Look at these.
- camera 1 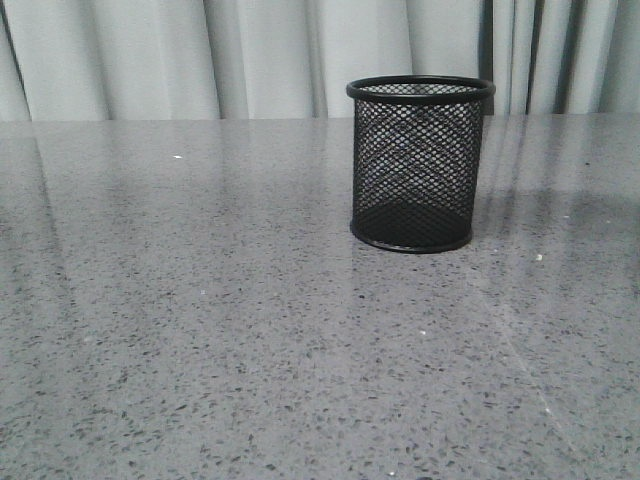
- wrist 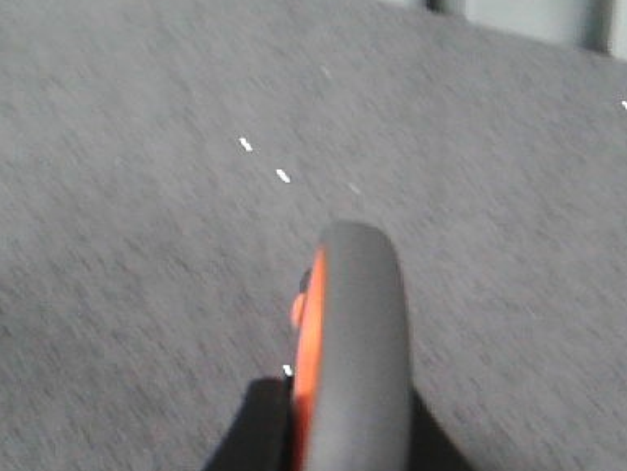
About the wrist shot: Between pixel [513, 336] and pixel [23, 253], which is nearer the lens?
Pixel [513, 336]
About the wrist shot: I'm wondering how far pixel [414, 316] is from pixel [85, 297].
0.207m
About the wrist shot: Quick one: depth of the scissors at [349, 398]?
0.082m
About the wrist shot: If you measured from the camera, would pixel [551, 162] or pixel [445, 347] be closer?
Pixel [445, 347]
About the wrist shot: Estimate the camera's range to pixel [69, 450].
0.440m
